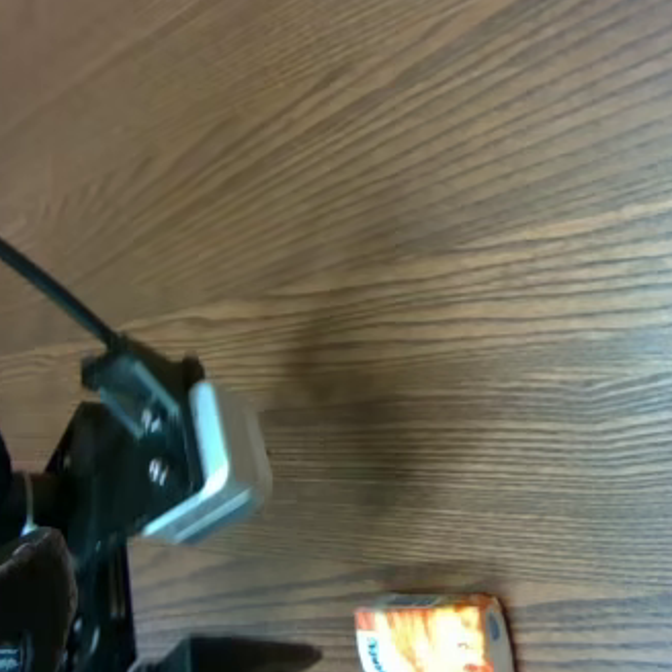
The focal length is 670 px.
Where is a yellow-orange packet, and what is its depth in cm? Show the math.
Pixel: (433, 636)
Edges: (359, 644), (509, 644)
Size in pixels = 509 - 359 = 150 px
Actual size ≈ 7.5 cm
Distance = focal length * actual size / size in pixels = 670 * 7.5 / 150 = 33.5 cm
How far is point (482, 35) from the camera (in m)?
0.331
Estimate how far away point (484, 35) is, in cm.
33.0
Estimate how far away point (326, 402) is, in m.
0.384
